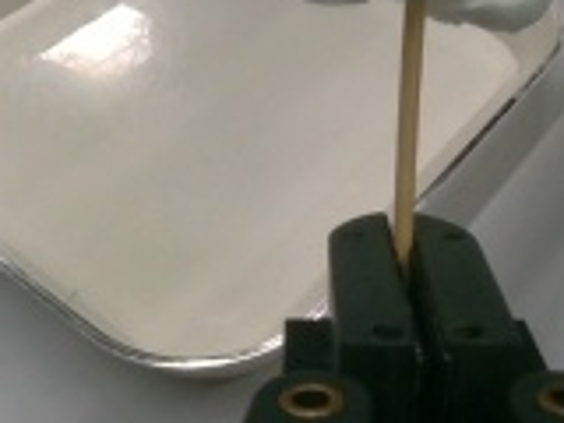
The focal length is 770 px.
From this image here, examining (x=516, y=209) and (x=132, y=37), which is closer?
(x=516, y=209)

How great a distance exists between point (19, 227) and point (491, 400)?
132 millimetres

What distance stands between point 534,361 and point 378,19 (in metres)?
0.161

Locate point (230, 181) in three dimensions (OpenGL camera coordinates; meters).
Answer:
(-0.012, 0.007, -0.185)

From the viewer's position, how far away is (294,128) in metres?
0.196

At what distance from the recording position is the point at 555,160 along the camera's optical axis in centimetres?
18.9

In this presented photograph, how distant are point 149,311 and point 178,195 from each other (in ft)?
0.107

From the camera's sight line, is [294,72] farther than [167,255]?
Yes

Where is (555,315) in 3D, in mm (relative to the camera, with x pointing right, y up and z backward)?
(58, -22, -160)

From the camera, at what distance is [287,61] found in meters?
0.213

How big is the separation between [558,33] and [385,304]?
0.133 metres

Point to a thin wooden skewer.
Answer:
(410, 111)

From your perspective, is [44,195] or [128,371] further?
[44,195]

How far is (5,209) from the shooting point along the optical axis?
0.597 feet

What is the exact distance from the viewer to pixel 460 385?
77mm

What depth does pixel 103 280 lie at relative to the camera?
0.551 feet

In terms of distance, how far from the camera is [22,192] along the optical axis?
185mm

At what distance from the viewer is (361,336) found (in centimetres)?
8.1
